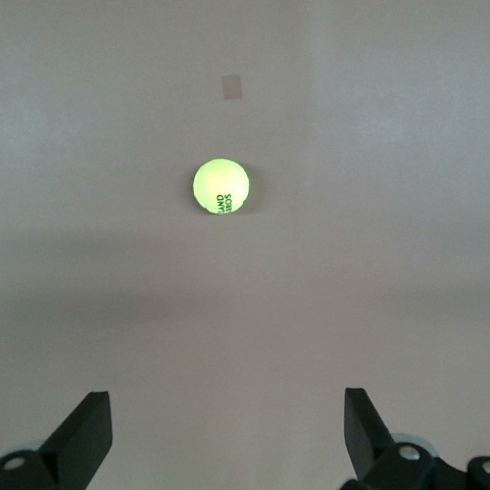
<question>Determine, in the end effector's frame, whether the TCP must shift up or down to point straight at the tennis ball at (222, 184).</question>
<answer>Go up.</answer>
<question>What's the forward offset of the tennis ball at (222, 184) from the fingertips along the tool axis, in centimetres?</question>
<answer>31.2 centimetres more.</answer>
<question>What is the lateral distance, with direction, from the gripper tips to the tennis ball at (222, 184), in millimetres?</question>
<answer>My estimate is 29 millimetres left.</answer>
